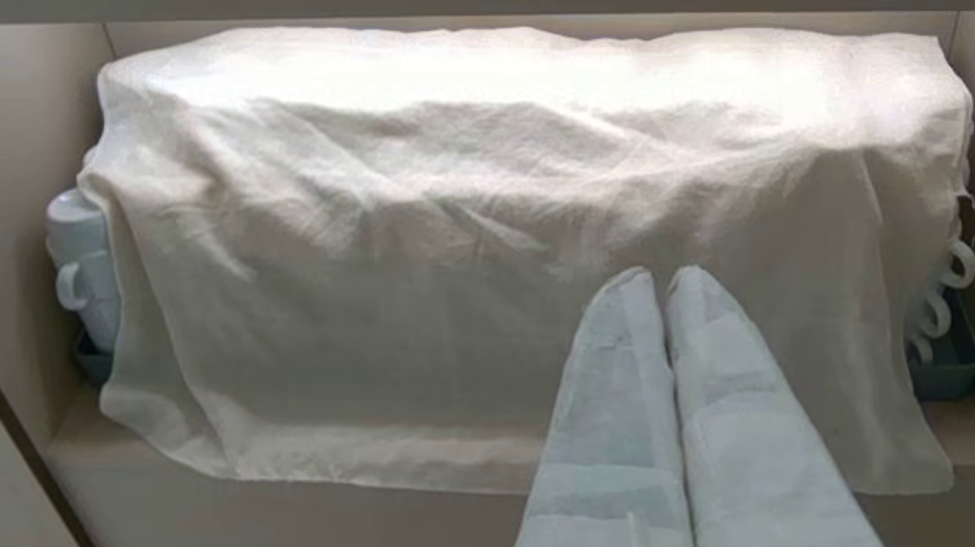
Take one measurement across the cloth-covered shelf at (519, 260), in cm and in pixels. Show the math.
True size ≈ 67.8 cm
Opposite edges: (115, 259), (949, 262)
Size in the image = sqrt((949 - 115)^2 + (262 - 259)^2) = 834 px
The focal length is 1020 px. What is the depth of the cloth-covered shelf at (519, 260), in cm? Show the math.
Depth = focal length * true size / size in the image = 1020 * 67.8 / 834 = 82.9 cm
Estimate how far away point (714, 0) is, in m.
0.563
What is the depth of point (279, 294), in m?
0.850
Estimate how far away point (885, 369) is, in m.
0.816
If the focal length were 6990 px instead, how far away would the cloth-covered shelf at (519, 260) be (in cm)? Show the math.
Depth = focal length * true size / size in the image = 6990 * 67.8 / 834 = 568.3 cm
